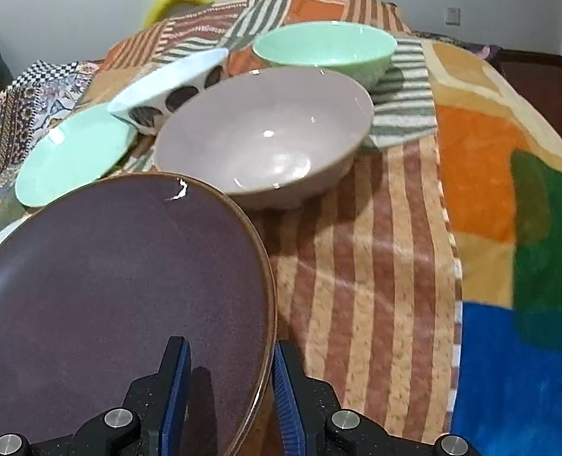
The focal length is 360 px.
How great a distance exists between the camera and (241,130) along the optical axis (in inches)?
11.58

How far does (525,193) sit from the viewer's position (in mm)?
225

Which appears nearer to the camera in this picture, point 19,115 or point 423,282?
point 423,282

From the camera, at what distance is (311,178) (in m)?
0.198

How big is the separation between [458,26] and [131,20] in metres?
1.548

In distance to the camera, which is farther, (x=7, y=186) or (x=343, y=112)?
(x=7, y=186)

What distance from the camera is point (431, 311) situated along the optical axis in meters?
0.185

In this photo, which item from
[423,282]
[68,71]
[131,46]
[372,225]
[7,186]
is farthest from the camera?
[68,71]

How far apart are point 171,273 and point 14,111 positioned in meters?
1.002

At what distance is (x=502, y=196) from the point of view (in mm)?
226

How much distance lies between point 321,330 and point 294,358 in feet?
0.304

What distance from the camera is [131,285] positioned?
0.158m

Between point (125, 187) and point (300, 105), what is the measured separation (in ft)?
0.527

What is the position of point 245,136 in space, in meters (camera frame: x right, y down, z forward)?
(-0.027, -0.076, 0.294)

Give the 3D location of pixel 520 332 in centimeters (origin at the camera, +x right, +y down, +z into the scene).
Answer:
(15.1, 5.8, 18.3)

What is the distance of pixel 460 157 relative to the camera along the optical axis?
0.252 meters

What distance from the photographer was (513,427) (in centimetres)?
15.1

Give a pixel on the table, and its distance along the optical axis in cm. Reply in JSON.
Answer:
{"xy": [361, 248], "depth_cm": 20.8}
